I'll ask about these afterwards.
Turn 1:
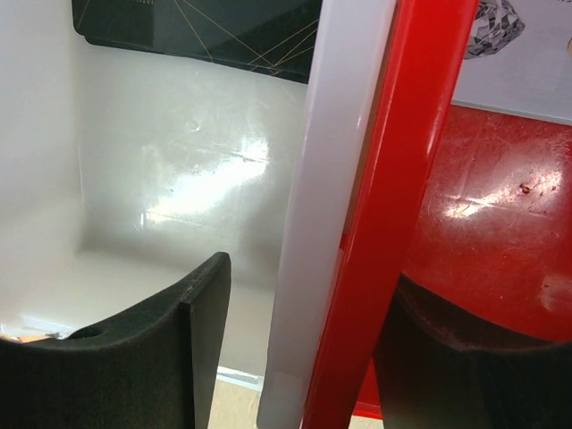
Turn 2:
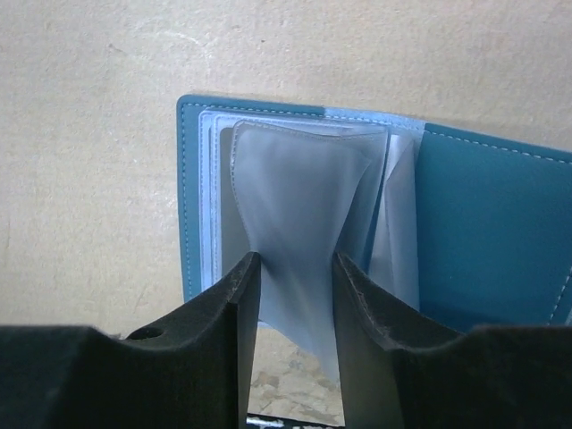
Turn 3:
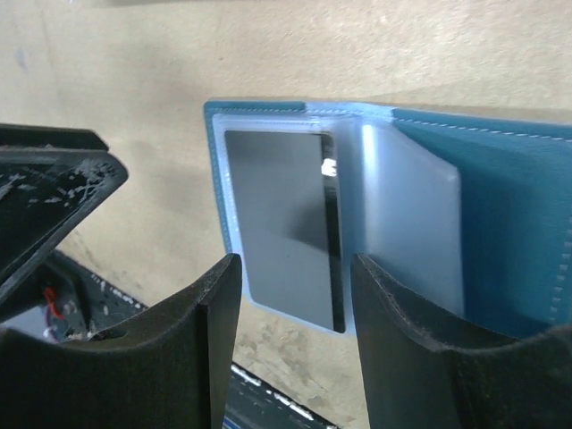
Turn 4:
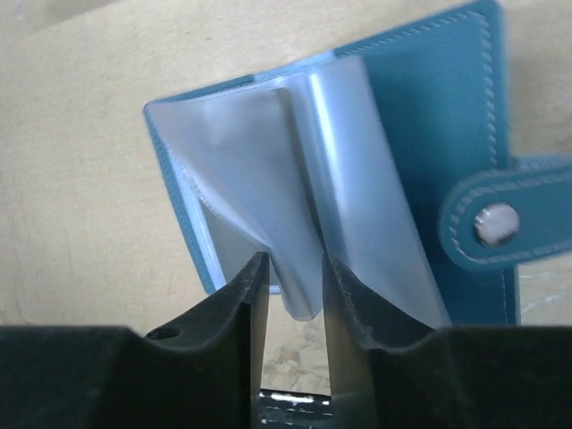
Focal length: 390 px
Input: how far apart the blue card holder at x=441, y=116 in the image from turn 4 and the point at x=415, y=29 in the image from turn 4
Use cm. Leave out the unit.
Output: 3.0
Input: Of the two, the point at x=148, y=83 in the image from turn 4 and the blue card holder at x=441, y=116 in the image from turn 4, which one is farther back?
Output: point at x=148, y=83 in the image from turn 4
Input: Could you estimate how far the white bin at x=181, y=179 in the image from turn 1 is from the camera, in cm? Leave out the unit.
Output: 17.0
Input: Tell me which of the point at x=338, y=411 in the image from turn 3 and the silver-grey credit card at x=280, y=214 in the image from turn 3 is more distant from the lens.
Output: point at x=338, y=411 in the image from turn 3
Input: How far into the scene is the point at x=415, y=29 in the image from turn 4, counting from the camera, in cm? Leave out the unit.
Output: 12.9
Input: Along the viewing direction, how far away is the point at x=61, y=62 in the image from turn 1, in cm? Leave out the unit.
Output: 16.0
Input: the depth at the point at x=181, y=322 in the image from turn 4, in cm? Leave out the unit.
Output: 8.4
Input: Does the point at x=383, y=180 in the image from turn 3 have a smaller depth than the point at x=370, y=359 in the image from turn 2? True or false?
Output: false
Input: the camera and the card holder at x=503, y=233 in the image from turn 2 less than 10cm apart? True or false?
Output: false
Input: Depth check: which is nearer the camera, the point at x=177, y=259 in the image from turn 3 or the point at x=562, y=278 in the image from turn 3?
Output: point at x=562, y=278 in the image from turn 3
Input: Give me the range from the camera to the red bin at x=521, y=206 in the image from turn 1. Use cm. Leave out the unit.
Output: 15.2
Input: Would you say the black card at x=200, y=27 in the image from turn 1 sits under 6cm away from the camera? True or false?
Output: false
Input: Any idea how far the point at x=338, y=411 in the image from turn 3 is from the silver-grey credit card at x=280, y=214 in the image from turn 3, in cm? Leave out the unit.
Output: 12.1
